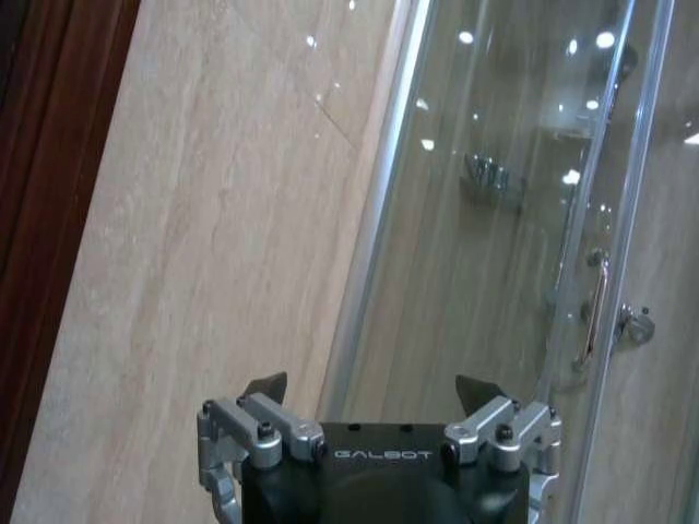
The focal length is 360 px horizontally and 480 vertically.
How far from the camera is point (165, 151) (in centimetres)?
35.9

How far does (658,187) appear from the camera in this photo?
3.921 feet

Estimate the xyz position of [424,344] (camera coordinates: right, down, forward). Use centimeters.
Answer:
(13.0, 11.0, 65.2)

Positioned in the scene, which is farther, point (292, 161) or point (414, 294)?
point (414, 294)

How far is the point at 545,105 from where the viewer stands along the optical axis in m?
0.629

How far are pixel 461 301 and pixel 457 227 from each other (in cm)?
10.4

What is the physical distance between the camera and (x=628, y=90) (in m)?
0.578

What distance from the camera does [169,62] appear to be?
347 mm

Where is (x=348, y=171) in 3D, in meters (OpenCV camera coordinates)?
(-0.008, -0.125, 0.650)

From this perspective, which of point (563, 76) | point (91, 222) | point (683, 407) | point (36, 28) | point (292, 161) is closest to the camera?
point (36, 28)

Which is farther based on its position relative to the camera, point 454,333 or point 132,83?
point 454,333

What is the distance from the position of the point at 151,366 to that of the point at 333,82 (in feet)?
1.307

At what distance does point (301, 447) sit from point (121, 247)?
0.999ft

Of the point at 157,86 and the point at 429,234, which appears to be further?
the point at 429,234

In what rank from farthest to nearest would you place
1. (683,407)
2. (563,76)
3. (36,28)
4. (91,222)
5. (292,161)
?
(683,407) → (563,76) → (292,161) → (91,222) → (36,28)

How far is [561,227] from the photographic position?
584 mm

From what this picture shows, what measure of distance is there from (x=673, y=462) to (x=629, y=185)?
90.0 cm

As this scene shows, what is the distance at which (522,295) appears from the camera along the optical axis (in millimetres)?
594

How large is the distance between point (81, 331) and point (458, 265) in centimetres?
54.4

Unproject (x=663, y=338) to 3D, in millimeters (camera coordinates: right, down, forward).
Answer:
(988, 181, 1130)

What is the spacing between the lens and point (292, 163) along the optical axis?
520 mm

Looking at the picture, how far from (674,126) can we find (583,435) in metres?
1.119

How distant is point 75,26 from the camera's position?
0.271 meters
